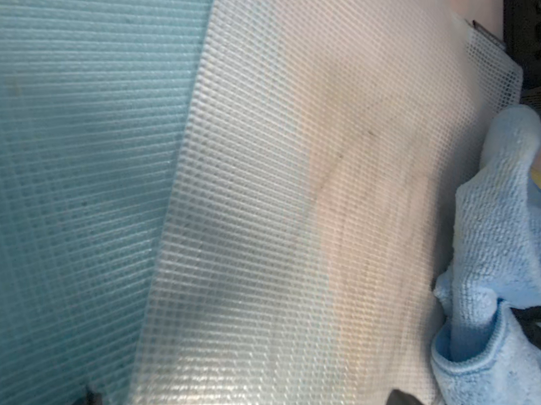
L/R offset to the blue cloth near (x=535, y=254) from the tips?
Looks like 15.1 cm right.

Ignoring left-right and up-down, how far ahead of the fingers along the gripper's pointing direction is the blue cloth near (x=535, y=254)?
8.1 cm more.

